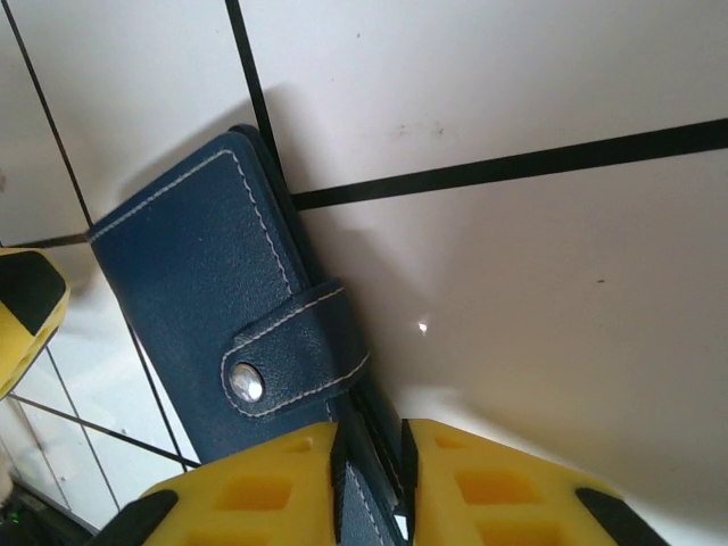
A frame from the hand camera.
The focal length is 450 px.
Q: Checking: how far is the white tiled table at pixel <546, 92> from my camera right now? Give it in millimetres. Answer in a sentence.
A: That's 69 mm.
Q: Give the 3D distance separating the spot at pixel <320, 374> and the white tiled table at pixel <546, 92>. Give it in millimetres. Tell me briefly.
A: ~66 mm
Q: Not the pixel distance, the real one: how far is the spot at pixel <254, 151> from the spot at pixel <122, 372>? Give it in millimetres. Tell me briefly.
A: Somewhere around 148 mm.
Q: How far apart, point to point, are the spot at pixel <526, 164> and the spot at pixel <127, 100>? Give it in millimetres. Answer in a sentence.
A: I get 113 mm.
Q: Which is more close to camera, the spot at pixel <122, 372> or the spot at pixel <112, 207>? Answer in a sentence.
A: The spot at pixel <112, 207> is in front.
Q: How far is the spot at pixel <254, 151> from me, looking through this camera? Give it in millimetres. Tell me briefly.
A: About 93 mm.
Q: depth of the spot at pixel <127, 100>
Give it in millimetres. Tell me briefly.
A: 127 mm, roughly.
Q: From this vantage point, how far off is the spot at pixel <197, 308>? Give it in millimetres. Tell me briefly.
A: 111 mm.
